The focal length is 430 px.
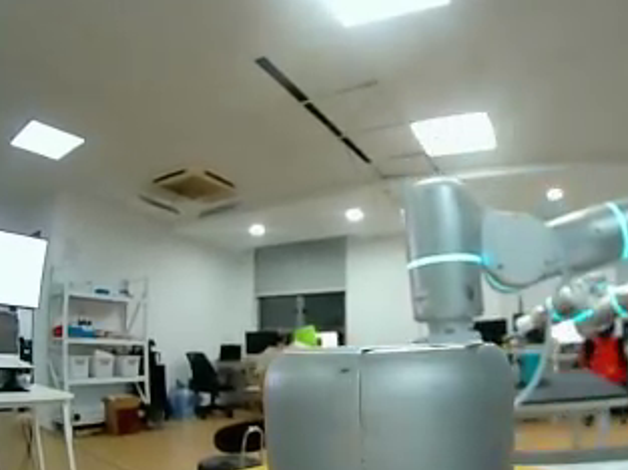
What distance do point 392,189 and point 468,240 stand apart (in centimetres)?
396.0

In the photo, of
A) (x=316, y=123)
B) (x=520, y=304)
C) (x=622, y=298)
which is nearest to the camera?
(x=622, y=298)

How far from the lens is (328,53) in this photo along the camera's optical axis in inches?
94.93

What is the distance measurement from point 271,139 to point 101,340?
8.849ft

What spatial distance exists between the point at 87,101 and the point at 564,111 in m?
3.55

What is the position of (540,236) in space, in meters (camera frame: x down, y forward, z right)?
(-0.004, 0.515, 0.303)

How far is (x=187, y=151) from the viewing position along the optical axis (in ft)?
11.92

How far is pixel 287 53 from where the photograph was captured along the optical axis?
242.3 cm

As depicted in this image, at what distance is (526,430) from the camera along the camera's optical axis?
3092 mm

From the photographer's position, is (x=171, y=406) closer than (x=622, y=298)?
No

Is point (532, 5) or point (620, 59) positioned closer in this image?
point (532, 5)

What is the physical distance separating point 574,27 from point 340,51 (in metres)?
1.38

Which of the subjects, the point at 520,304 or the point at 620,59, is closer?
the point at 620,59

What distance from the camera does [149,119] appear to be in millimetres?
3074

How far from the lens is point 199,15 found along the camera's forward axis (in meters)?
2.06

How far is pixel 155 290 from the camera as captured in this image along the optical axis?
16.830ft

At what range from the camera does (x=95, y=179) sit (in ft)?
13.37

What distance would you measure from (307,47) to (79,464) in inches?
131.31

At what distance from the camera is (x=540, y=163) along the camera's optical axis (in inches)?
142.21

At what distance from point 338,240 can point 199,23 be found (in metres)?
3.88

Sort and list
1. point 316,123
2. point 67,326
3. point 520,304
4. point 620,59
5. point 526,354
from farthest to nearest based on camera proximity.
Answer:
1. point 520,304
2. point 67,326
3. point 316,123
4. point 620,59
5. point 526,354

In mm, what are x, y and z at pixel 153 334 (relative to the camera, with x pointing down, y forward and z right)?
(1164, 4982, -2055)

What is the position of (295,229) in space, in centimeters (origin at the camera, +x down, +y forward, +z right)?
(-6.6, 550.9, -23.5)
